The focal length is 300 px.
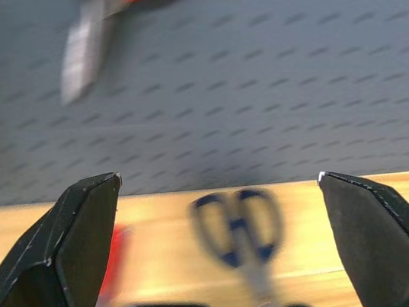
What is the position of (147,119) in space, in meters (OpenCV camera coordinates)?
(-0.047, -0.028, 0.244)

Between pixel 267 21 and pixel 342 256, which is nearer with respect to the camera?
pixel 342 256

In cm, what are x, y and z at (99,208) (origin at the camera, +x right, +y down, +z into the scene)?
(-3.0, 1.6, 8.4)

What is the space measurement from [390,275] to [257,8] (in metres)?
0.168

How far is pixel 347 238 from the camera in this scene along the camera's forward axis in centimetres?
9.0

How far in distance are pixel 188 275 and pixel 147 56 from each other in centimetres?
17.7

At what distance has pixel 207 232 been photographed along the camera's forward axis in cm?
27.7

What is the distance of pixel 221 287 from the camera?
0.244 metres

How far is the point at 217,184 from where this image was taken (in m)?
0.317

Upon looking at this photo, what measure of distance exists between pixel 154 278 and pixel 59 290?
0.201 meters

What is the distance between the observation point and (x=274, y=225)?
0.926ft

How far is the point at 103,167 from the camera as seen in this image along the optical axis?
0.284 m

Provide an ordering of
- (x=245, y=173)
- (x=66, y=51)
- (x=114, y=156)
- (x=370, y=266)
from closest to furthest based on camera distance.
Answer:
(x=370, y=266)
(x=66, y=51)
(x=114, y=156)
(x=245, y=173)

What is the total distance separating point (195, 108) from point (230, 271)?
0.460 ft

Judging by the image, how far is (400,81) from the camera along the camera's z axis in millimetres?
243

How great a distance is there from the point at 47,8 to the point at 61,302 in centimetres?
17.1

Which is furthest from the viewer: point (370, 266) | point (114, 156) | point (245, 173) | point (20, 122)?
point (245, 173)

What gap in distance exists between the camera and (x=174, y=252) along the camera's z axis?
0.264 metres

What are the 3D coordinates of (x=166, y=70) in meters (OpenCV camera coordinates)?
(-0.027, -0.059, 0.213)

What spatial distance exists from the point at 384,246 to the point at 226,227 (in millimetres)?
213

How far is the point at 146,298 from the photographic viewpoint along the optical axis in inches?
9.35

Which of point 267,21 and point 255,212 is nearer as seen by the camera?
point 267,21
